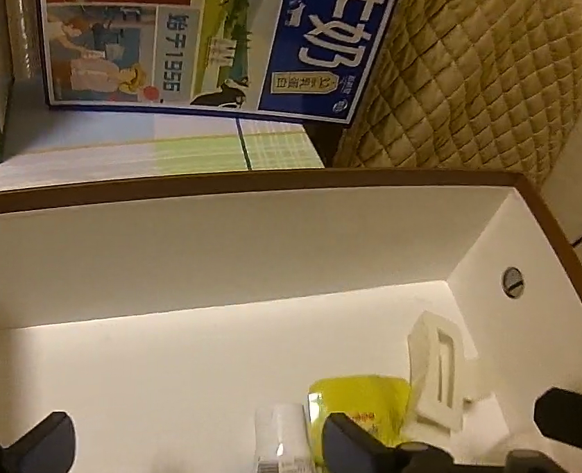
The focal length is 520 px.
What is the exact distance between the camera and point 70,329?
0.946ft

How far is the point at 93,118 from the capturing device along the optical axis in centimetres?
41.8

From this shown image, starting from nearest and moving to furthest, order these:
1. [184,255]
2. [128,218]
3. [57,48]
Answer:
[128,218] → [184,255] → [57,48]

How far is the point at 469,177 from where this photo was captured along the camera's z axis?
0.30 metres

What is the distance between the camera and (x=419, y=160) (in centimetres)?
60.2

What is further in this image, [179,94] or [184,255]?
[179,94]

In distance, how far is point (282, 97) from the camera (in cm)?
44.7

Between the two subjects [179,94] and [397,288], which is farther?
[179,94]

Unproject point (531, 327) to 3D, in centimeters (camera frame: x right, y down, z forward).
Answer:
(15.7, 5.3, 30.5)

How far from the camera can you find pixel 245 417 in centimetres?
28.5

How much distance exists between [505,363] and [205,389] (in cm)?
20.2

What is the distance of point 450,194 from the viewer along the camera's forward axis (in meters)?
0.30

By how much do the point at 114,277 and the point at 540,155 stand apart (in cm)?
63.8

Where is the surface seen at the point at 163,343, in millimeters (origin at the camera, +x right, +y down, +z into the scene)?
(-76, 64, 300)

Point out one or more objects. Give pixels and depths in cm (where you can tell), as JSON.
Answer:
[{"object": "white plastic holder", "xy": [439, 374], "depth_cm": 31.0}, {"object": "quilted chair", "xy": [485, 59], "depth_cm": 53.4}, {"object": "yellow pouch", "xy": [360, 404]}]

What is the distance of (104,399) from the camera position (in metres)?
0.27

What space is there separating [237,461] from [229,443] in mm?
11

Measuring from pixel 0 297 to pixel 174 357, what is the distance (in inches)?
4.26
